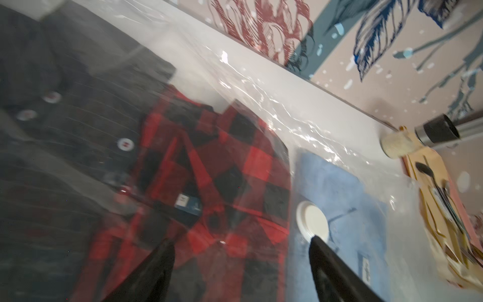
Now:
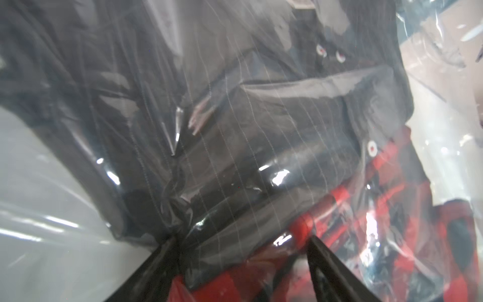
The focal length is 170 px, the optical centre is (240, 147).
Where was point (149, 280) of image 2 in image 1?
on the gripper
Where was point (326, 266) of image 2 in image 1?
on the gripper
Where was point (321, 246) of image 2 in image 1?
on the gripper
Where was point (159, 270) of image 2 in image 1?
on the gripper
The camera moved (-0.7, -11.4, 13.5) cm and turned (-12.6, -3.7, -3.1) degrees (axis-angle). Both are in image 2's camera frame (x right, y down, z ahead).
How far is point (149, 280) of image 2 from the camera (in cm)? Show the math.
In image 1: it moves with the camera, so can't triangulate
Estimated depth ≈ 6.8 cm
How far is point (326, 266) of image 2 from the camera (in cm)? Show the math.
In image 1: it moves with the camera, so can't triangulate
Estimated depth ≈ 7.5 cm
